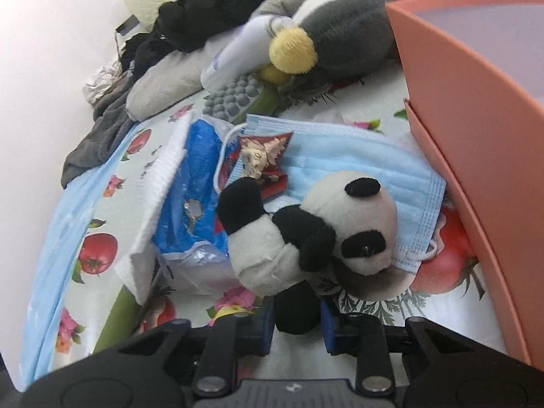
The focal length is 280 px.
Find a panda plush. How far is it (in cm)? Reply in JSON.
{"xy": [346, 220], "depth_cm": 14.3}
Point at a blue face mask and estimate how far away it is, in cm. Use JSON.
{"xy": [319, 150], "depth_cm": 21.8}
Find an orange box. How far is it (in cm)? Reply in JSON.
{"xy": [500, 79], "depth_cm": 6.4}
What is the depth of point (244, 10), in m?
0.434
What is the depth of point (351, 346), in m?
0.100
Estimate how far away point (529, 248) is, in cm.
8.2
